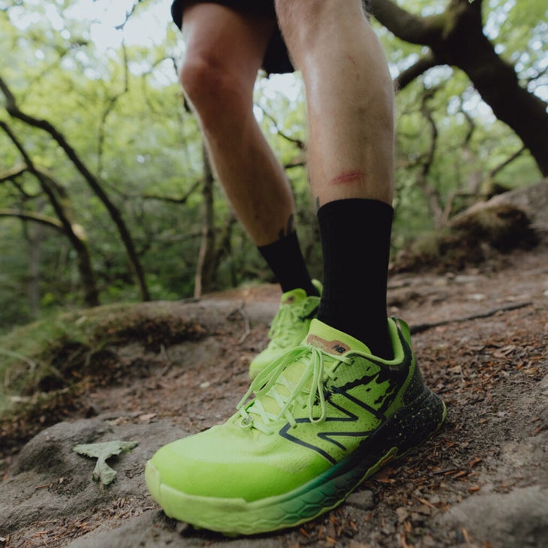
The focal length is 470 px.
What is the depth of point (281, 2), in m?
0.514
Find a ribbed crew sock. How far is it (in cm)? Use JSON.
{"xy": [356, 270], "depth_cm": 44.9}
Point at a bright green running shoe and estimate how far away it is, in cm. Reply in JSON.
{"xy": [299, 436], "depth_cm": 40.4}
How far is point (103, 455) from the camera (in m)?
0.529
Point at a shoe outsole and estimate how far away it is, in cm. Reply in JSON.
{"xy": [316, 488], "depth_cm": 38.0}
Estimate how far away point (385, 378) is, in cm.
43.7
